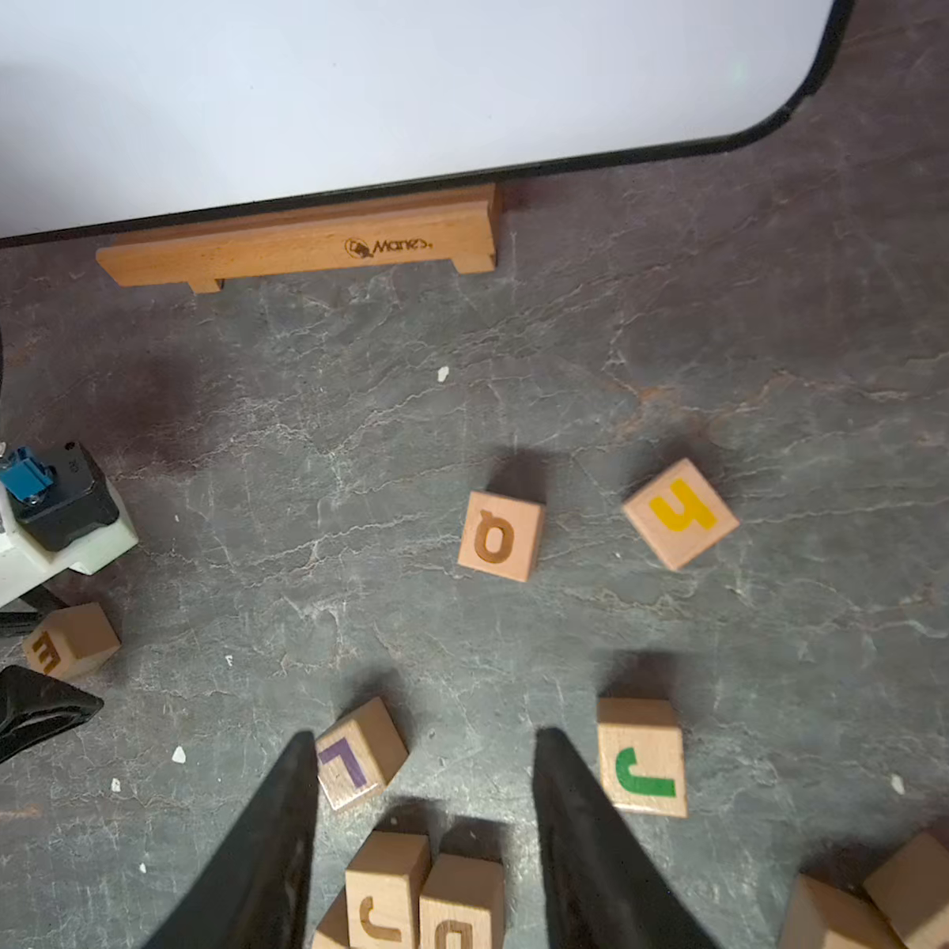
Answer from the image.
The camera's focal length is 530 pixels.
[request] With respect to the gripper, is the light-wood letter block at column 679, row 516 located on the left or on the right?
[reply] right
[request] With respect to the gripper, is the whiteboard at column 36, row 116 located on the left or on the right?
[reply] left
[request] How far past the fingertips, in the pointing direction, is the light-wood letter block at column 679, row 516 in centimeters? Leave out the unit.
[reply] 10.8
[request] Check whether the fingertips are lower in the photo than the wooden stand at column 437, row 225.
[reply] yes
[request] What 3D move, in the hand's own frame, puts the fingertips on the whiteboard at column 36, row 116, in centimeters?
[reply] left by 16.0, up by 10.9 and forward by 19.1
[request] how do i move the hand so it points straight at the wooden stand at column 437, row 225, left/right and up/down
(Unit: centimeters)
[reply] right by 0.5 and up by 7.3
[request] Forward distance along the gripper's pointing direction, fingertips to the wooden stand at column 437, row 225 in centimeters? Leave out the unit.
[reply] 15.9
